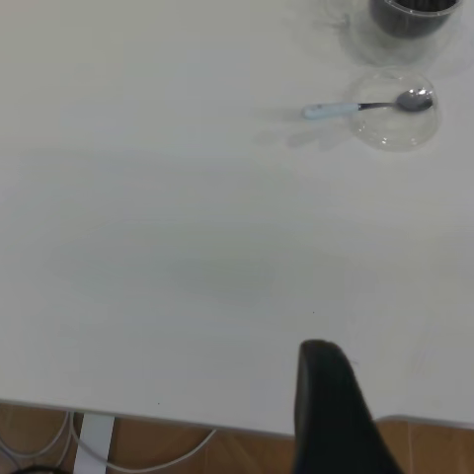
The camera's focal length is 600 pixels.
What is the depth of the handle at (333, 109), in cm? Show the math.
Real size ≈ 5.5 cm
Edges: (302, 114), (359, 105)
Apparent size = sqrt((359 - 302)^2 + (114 - 105)^2) = 58 px
Distance = focal length * real size / apparent size = 600 * 5.5 / 58 = 56.9 cm
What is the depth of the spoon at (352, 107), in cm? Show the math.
Real size ≈ 12.7 cm
Edges: (301, 113), (433, 98)
Apparent size = sqrt((433 - 301)^2 + (113 - 98)^2) = 133 px
Distance = focal length * real size / apparent size = 600 * 12.7 / 133 = 57.3 cm
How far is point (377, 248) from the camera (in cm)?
51.4
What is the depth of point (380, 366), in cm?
47.1
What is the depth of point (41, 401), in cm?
45.7
